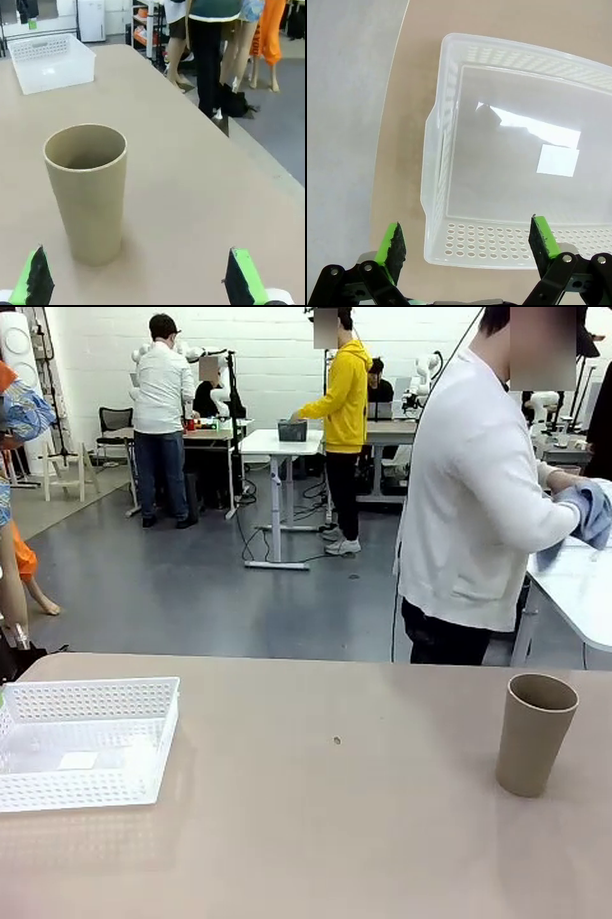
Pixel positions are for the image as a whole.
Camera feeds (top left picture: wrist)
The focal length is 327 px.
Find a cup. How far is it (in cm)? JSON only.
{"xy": [87, 192], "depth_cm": 30.8}
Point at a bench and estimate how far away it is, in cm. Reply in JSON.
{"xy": [207, 157], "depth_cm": 57.6}
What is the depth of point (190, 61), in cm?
304.5
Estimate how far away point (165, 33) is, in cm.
290.8
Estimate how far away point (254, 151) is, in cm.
207.1
